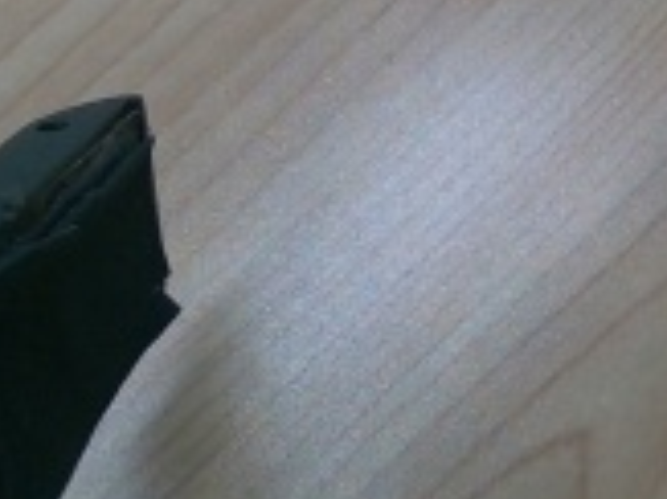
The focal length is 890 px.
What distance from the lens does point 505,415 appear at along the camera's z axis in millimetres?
119

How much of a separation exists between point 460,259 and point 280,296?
2.6cm

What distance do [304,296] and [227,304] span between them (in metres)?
0.011

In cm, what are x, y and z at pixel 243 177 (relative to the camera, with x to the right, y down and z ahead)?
(-1.3, -1.1, 13.4)

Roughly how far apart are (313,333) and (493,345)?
25 mm

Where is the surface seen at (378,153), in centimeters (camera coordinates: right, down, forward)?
(0.7, -1.5, 13.4)

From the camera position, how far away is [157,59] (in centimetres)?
14.2

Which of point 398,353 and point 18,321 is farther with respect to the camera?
point 398,353

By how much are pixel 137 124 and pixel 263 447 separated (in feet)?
0.152

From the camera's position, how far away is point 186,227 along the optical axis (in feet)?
0.431

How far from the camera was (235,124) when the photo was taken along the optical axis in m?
0.137

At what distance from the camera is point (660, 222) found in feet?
0.417

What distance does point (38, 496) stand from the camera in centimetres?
8.3

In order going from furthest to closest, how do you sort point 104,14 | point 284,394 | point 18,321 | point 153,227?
point 104,14
point 284,394
point 153,227
point 18,321

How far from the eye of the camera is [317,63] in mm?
141

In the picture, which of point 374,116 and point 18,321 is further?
point 374,116

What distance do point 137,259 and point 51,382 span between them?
0.018 meters

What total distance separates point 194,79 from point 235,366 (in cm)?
4.6

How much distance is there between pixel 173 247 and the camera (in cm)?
13.0

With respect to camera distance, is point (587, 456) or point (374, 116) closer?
point (587, 456)

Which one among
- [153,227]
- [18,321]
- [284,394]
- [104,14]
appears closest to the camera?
[18,321]

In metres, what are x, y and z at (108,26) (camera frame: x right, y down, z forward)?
(-0.036, -0.036, 0.145)

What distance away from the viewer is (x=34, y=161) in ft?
0.283
